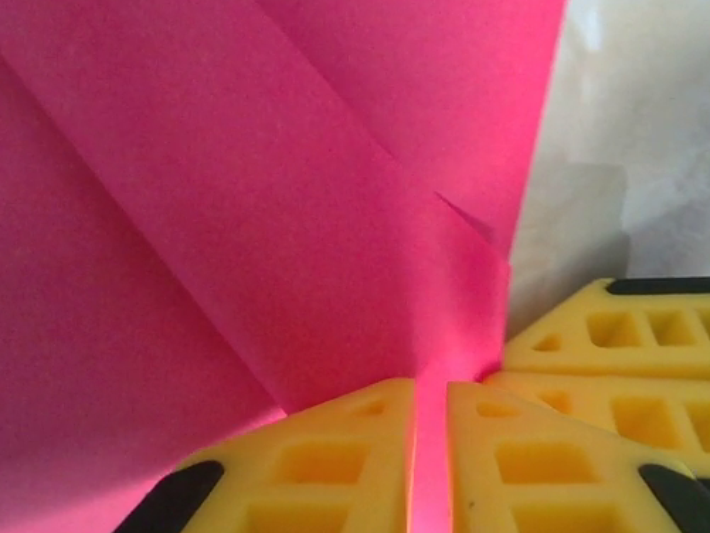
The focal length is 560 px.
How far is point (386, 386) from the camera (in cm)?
8.5
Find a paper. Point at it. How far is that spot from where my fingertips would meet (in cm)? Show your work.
Where the fingertips would meet: pixel (432, 405), depth ≈ 9.4 cm
Paper: pixel (286, 115), depth ≈ 6.9 cm
Forward = object depth - fingertip depth = 6.9 - 9.4 = -2.5 cm
Right of the fingertips ≈ -1.8 cm
Down from the fingertips ≈ -4.5 cm
Total distance = √(forward² + right² + down²) = √((-2.5)² + (-1.8)² + (-4.5)²) = 5.5 cm
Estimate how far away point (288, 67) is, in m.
0.068
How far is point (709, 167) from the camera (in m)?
0.155
